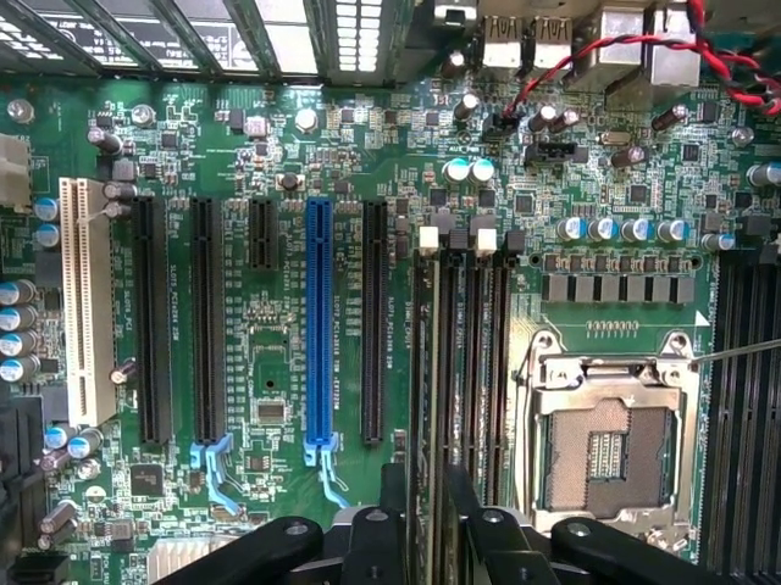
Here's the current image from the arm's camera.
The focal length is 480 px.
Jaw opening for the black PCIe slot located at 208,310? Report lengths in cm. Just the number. 1.1
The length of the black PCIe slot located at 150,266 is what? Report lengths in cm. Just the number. 9.0
